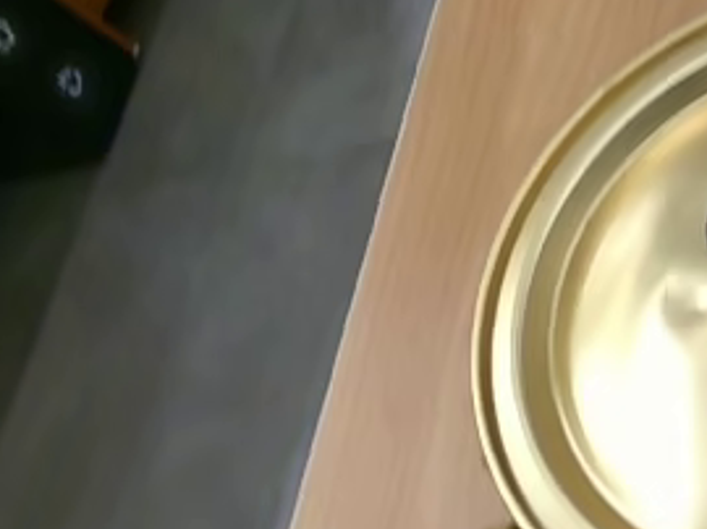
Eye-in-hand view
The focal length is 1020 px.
farther from viewpoint the surface at (318, 3) vs the surface at (388, 265): the surface at (318, 3)
distance camera to the surface at (326, 328): 158.7 cm
measured depth of the surface at (346, 501): 37.8 cm
the surface at (9, 237) z-depth: 242.3 cm
deeper object, the surface at (454, 312) vs the surface at (543, 244): the surface at (454, 312)
the surface at (318, 3) to the surface at (388, 265) dist: 166.0 cm
